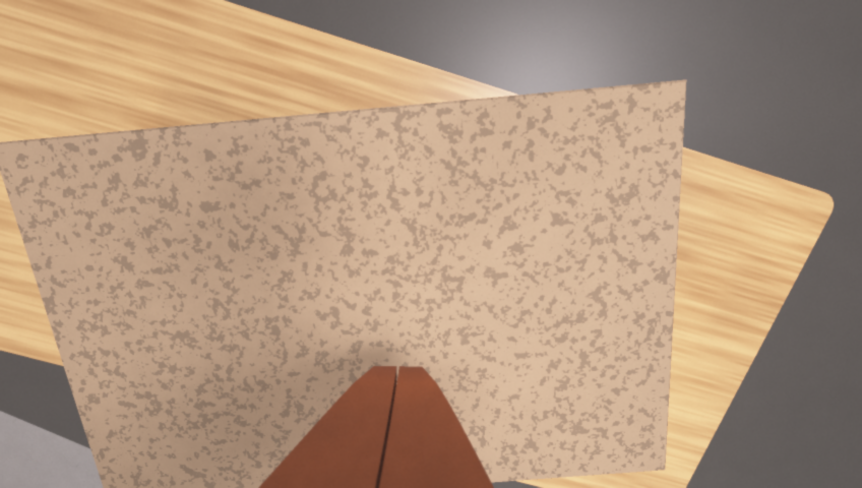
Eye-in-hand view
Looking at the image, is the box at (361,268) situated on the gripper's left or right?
Left
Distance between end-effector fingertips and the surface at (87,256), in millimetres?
About 131 millimeters
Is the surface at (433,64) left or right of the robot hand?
Right
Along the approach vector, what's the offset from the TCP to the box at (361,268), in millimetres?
About 30 millimeters
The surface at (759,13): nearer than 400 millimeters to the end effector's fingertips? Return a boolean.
True
